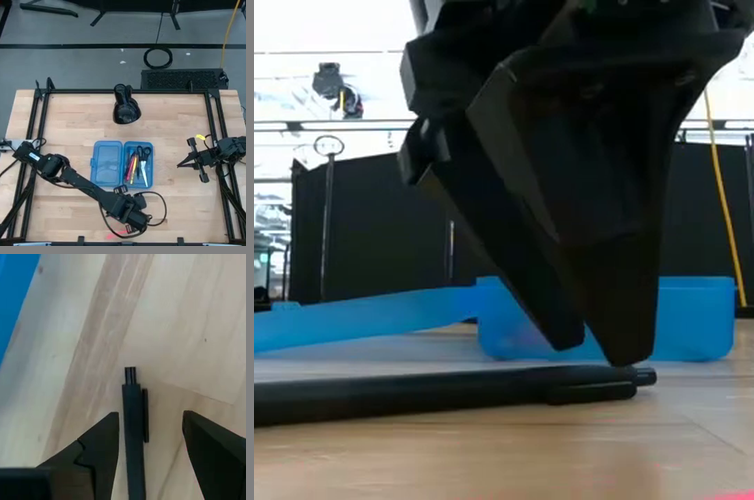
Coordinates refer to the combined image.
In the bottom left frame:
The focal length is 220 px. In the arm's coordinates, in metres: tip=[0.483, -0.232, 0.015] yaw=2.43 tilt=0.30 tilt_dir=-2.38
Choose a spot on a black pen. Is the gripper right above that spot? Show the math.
Black pen: at (132, 424)
Spot straight below the gripper: (147, 414)
Offset right in the image ≈ -0.007 m
Offset up in the image ≈ -0.005 m
Image right, in the arm's axes = (cos(yaw), sin(yaw)) = (cos(2.43), sin(2.43)) = (-0.757, 0.653)
Image up, in the arm's axes = (-sin(yaw), cos(yaw)) = (-0.653, -0.757)
Move = offset right * image right + offset up * image up = -0.007 * (-0.757, 0.653) + (-0.005) * (-0.653, -0.757) = (0.009, -0.001) m
Goal = tip + move = (0.483, -0.232) + (0.009, -0.001) = (0.492, -0.233) m
Distance to move = sqrt(0.009^2 + (-0.001)^2) = 0.009 m
Lined up (within 0.02 m)? 0.009 < 0.02, so yes
